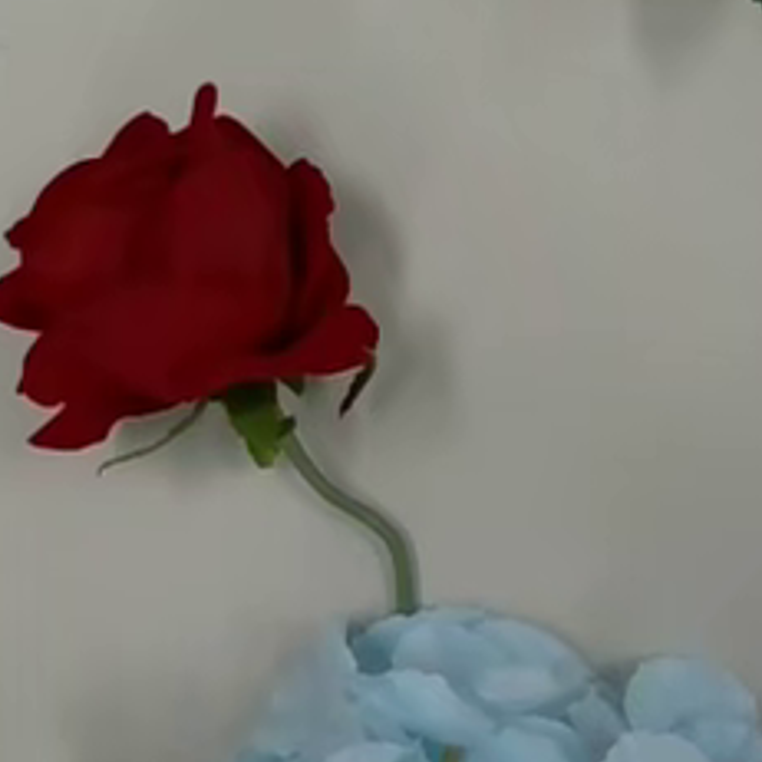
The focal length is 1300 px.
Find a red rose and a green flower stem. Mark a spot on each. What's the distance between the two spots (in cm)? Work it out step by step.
Red rose: at (153, 268), depth ≈ 29.4 cm
Green flower stem: at (407, 585), depth ≈ 33.9 cm
Offset across the image ≈ 10.1 cm
Depth offset = 33.9 − 29.4 = 4.5 cm
Straight-line distance = √(offset across the image² + depth offset²) = √(10.1² + 4.5²) = 11.1 cm
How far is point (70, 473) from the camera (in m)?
0.351
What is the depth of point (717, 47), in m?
0.337
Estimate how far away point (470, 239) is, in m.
0.342
